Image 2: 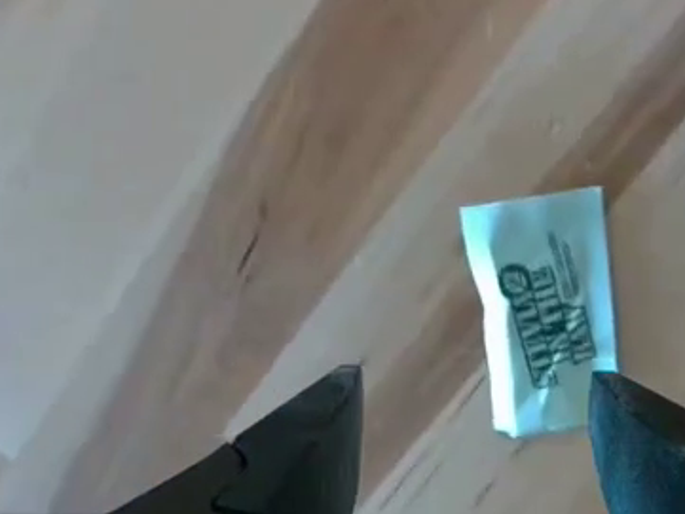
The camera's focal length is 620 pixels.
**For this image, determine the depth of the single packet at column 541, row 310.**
Somewhere near 152 millimetres.

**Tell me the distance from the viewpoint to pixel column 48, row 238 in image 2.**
Somewhere near 179 millimetres.

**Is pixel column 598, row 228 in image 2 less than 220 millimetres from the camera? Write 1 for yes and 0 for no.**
1

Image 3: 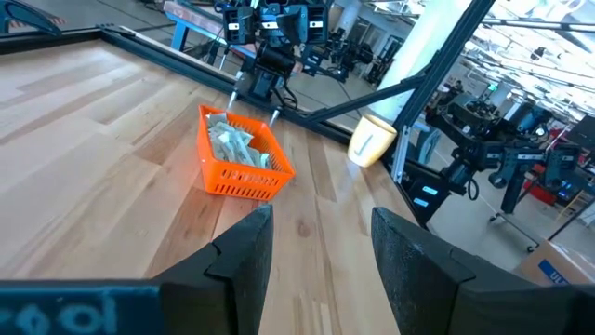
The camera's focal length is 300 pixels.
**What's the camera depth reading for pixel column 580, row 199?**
That's 3692 millimetres.

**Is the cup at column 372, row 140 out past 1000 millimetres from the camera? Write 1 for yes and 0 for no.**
0

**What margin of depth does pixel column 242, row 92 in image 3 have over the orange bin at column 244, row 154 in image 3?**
Approximately 305 millimetres.

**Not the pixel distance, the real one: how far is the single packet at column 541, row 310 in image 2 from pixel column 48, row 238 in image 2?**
I'd say 134 millimetres.

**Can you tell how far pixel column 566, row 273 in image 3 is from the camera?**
Roughly 2216 millimetres from the viewpoint.

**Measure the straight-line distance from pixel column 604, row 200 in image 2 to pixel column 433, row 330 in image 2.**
That's roughly 55 millimetres.

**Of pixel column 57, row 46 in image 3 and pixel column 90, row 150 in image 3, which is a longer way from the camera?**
The farther one is pixel column 57, row 46 in image 3.

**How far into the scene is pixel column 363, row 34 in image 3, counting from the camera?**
Pixel column 363, row 34 in image 3 sits about 3840 millimetres away.

